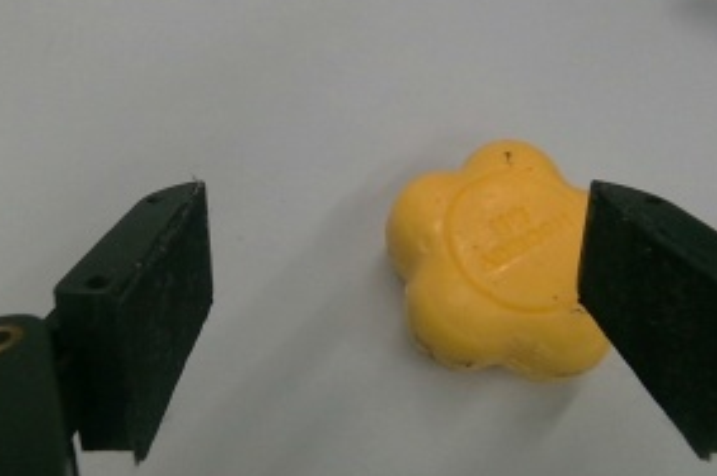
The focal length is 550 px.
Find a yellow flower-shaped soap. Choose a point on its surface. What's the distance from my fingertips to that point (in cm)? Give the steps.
Where the fingertips would meet: at (384, 221), depth ≈ 11.4 cm
Yellow flower-shaped soap: at (485, 229), depth ≈ 13.7 cm
Forward = object depth - fingertip depth = 13.7 - 11.4 = 2.3 cm
Right of the fingertips ≈ 2.7 cm
Down from the fingertips ≈ 0.3 cm
Distance = √(forward² + right² + down²) = √(2.3² + 2.7² + 0.3²) = 3.6 cm
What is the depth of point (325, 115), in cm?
19.6
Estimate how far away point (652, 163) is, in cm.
18.8
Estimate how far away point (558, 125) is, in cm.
19.5
